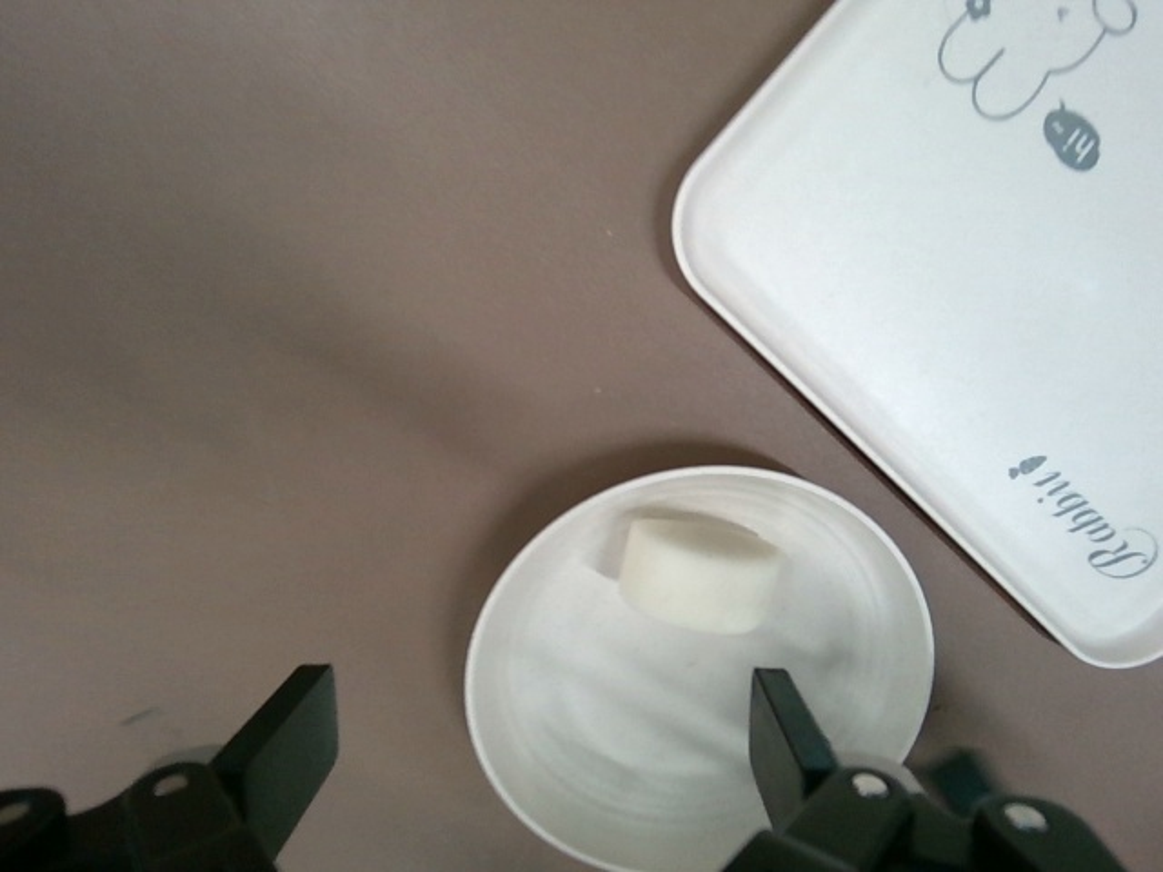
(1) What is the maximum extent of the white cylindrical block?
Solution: 6.6 cm.
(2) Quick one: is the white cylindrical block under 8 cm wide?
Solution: Yes
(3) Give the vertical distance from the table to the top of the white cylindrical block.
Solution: Its top is 1.9 cm up.
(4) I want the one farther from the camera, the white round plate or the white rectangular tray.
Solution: It would be the white round plate.
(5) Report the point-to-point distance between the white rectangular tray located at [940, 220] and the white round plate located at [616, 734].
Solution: The distance is about 25.8 cm.
